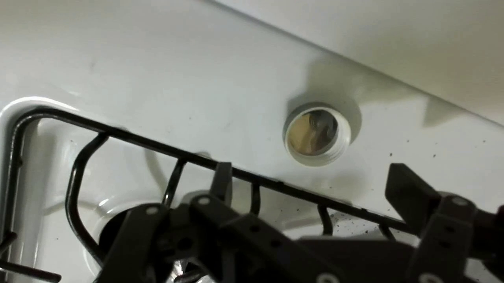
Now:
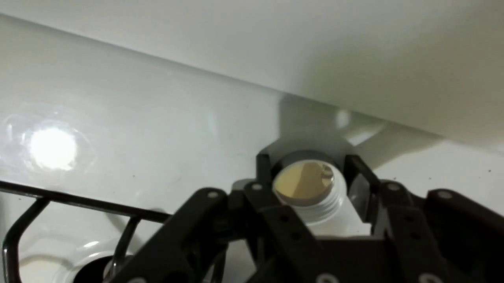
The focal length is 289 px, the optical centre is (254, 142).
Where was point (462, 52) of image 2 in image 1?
[471, 32]
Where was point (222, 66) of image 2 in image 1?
[282, 25]
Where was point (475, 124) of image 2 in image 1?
[477, 95]
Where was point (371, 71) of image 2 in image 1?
[400, 41]
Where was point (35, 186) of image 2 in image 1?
[100, 120]
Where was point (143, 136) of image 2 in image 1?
[205, 82]
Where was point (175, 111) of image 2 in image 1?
[236, 61]
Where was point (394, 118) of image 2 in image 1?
[413, 84]
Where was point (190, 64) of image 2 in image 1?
[257, 20]
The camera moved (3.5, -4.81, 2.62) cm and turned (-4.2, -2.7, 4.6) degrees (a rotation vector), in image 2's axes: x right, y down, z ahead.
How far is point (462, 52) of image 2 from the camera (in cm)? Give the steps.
Same point in image 1: (471, 32)
Lens distortion: small
Corrected for the turn = (471, 32) rotated by (4.2, 2.7, -4.6) degrees = (490, -17)
Disparity in y = -17 − 52 = -69 px
Pixels from centre = -17 − 142 = -159 px
Depth = (focal length × move down − pixels from centre × move ahead) / disparity = (289 × (-4.81) − (-159) × 2.62) / (-69) = (-1390.09 − (-416.58)) / (-69) = -973.51 / (-69) = 14.1 cm
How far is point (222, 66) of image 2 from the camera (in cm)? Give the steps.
Same point in image 1: (282, 25)
Lens distortion: small
Corrected for the turn = (282, 25) rotated by (4.2, 2.7, -4.6) degrees = (286, -4)
Disparity in y = -4 − 66 = -70 px
Pixels from centre = -4 − 142 = -146 px
Depth = (focal length × move down − pixels from centre × move ahead) / disparity = (289 × (-4.81) − (-146) × 2.62) / (-70) = (-1390.09 − (-382.52)) / (-70) = -1007.57 / (-70) = 14.4 cm
